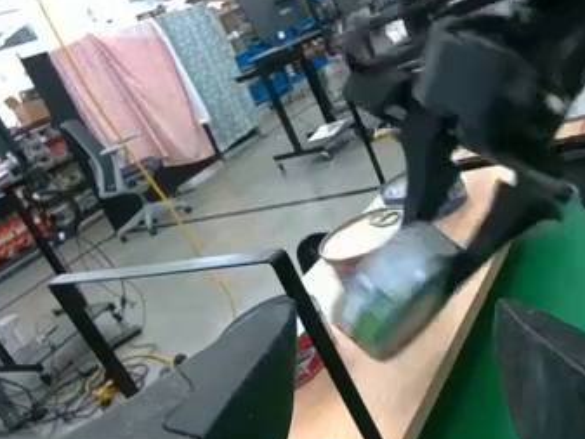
the depth at the point at (148, 56)? No need to be exact. Spell it out. -> Five hundred twenty-eight centimetres.
distance from the point at (434, 163) to the point at (52, 358)? No need to be exact. Spell it out. -> Three hundred twenty-three centimetres.
So how far away from us is the point at (240, 143) in this picture? No need to be exact. Spell it out. -> Six hundred eleven centimetres.
How far away from the viewer does the point at (13, 9) sit? No need to be exact. Spell it out. -> Four hundred ninety-nine centimetres.
